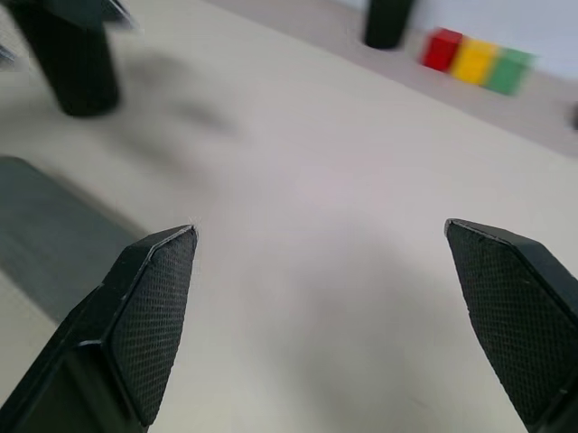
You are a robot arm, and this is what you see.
Question: How much distance separates the camera from the surface at (53, 180), in centimeters? Number only.
Answer: 29.4

Question: How far from the camera would you say the surface at (20, 244) is, in centimeters? Number only.
Answer: 24.6

Question: In this photo, does the surface at (487, 243) lie less than 4 cm from the point the shot was taken from?
Answer: No.

Question: Say the depth of the surface at (491, 354). (in centimeters) Number only.
Answer: 7.9

Question: Is the surface at (501, 265) less than 16 cm from the camera?
Answer: Yes.

Question: Say the depth of the surface at (101, 308). (in centimeters) Number only.
Answer: 6.1

Question: Depth to the surface at (553, 280), please. (in centimeters) Number only.
Answer: 6.4

